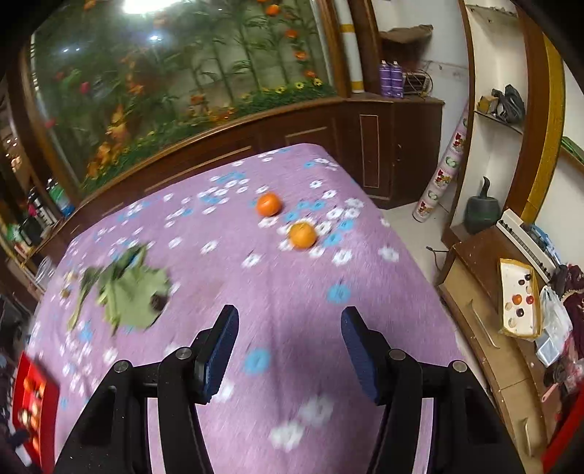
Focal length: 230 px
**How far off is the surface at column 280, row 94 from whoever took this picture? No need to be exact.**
0.97 metres

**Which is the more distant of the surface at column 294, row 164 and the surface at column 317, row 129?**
the surface at column 317, row 129

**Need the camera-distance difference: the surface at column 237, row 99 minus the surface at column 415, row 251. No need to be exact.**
-0.18 metres

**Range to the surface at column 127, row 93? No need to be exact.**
0.72 metres

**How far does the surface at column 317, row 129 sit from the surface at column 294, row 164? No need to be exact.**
0.82 metres

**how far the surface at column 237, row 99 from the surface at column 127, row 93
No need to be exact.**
0.63 metres

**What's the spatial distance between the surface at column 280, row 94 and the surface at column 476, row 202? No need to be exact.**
1.16 metres

